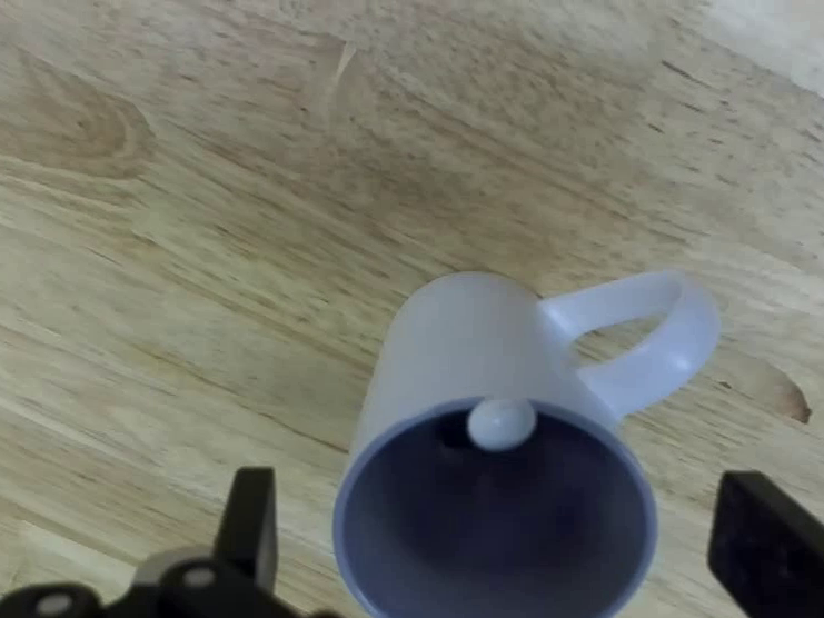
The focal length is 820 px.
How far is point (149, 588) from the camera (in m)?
0.117
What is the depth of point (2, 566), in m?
0.407
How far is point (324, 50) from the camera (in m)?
0.285
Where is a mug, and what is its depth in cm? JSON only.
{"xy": [493, 512], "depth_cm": 27.4}
